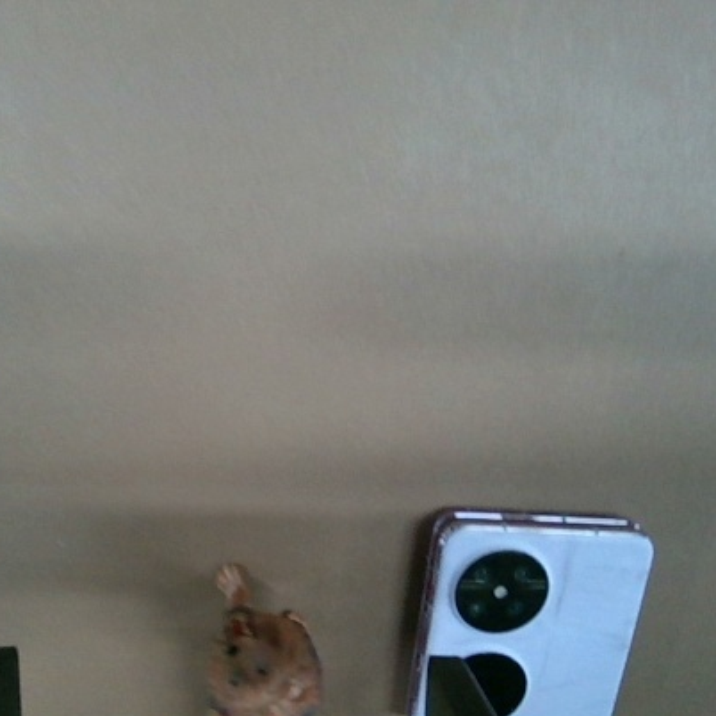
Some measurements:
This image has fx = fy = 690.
Along the horizontal axis, is the gripper to the left of the phone?
yep
Toward the phone: must the lion statue shift left or right in the frame?
right
Quick question: up or down in the image to get the gripper away from the lion statue?
up
